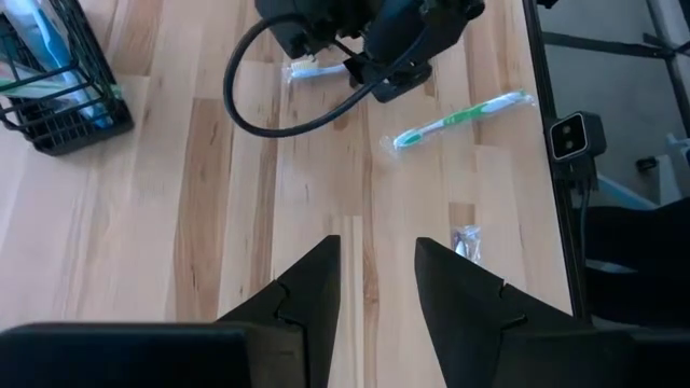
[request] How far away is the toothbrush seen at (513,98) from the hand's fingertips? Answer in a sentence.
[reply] I'd put it at 38.2cm.
